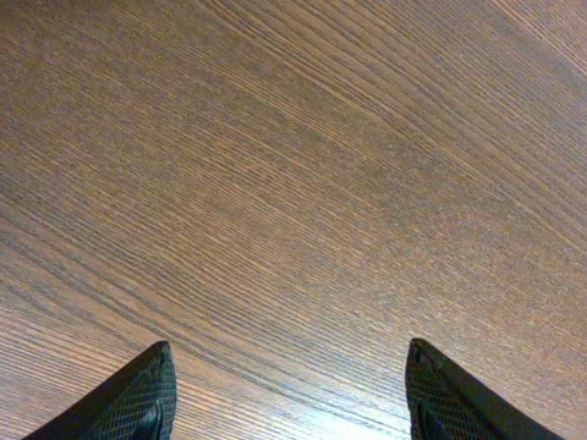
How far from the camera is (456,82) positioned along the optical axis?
242mm

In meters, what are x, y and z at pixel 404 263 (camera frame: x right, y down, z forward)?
(0.066, 0.026, 0.238)

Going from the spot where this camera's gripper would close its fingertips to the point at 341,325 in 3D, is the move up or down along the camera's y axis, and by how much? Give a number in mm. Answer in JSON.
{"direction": "down", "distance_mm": 27}

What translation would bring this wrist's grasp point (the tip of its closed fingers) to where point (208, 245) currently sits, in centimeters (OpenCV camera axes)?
(-4.4, -2.1, 11.3)

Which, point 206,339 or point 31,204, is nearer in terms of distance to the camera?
point 31,204

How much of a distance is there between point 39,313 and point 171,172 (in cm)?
9.3

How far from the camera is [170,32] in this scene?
0.654ft

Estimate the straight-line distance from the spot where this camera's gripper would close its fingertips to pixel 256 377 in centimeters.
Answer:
13.5

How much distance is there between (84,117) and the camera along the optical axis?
0.191 m

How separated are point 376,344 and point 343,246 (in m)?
0.063

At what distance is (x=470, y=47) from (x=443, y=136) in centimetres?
5.9

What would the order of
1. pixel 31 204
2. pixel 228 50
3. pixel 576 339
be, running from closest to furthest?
pixel 31 204 → pixel 228 50 → pixel 576 339

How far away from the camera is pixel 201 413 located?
21.2cm

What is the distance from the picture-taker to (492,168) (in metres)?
0.251

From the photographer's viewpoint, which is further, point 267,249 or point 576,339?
point 576,339

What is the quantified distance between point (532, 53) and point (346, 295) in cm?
19.8

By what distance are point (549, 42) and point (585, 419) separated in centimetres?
26.4

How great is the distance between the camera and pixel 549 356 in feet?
0.884

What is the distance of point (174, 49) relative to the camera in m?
0.200

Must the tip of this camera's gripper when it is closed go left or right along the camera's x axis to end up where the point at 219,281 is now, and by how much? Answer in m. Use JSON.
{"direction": "left", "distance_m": 0.038}

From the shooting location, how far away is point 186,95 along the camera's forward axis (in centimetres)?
20.3

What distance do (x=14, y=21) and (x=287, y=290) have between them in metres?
0.186

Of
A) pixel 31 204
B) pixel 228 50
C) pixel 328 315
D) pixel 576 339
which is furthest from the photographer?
pixel 576 339

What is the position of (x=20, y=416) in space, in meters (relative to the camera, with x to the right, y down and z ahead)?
(-0.132, 0.095, 0.190)

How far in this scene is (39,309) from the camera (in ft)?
0.623

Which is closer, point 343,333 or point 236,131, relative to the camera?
point 236,131

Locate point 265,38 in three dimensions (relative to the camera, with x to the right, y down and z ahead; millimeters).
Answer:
(-15, -97, 212)
